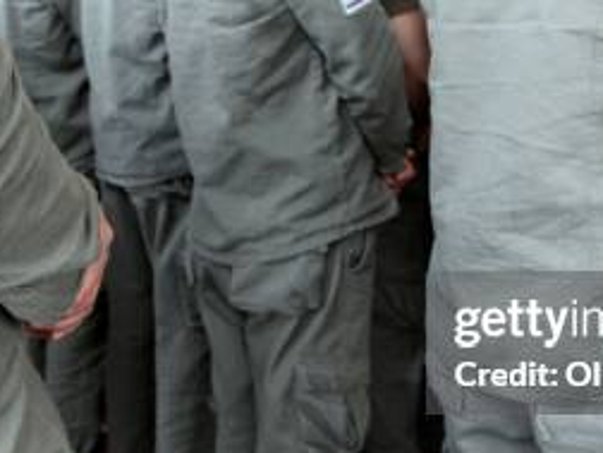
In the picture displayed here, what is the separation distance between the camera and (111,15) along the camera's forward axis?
2.07 metres

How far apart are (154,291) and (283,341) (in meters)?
0.66

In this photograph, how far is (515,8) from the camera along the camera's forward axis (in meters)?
1.21

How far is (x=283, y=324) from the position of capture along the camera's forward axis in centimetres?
176

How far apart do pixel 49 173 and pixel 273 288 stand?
961mm

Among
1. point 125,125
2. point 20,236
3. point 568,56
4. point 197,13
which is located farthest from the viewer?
point 125,125

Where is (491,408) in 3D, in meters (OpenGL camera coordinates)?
(0.26, -0.25, -1.38)

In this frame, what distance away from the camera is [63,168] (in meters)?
0.84

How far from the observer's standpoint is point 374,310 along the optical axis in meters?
2.65

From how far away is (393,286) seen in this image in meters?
2.64

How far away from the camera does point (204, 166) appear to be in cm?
178

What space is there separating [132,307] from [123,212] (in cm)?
26

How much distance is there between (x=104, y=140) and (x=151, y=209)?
7.6 inches

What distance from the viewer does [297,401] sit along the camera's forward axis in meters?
1.77

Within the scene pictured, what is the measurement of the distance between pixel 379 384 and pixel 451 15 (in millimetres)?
1521

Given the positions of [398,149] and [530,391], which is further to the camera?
[398,149]

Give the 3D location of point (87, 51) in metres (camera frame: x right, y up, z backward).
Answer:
(-0.48, 0.40, -2.19)

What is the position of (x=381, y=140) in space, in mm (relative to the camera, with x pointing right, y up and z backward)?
(145, 157, -1771)

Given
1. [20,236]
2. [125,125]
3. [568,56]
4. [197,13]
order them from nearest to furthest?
[20,236]
[568,56]
[197,13]
[125,125]

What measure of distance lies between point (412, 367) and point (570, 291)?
57.9 inches

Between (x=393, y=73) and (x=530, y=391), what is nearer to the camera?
(x=530, y=391)

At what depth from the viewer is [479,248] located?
1322mm

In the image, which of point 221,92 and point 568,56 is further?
point 221,92
